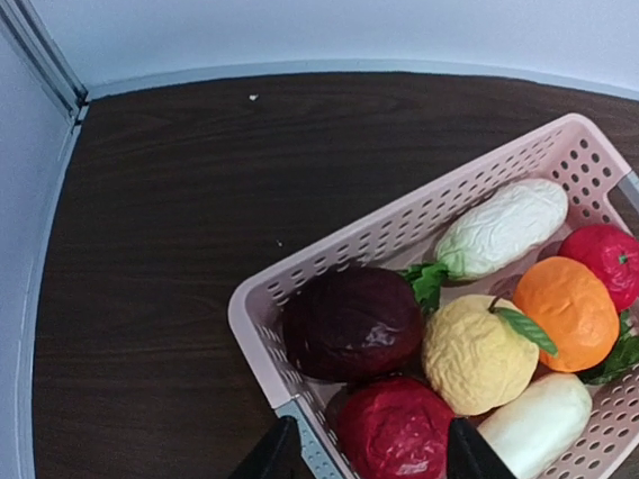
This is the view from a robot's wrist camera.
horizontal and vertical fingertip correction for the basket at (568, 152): 16.2 cm right and 3.8 cm up.
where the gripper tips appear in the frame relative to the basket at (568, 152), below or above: Below.
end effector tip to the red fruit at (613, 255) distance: 22.4 cm.
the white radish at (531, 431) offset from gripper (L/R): 9.7 cm right.
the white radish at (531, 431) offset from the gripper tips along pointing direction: 6.9 cm.
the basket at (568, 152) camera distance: 27.9 cm.
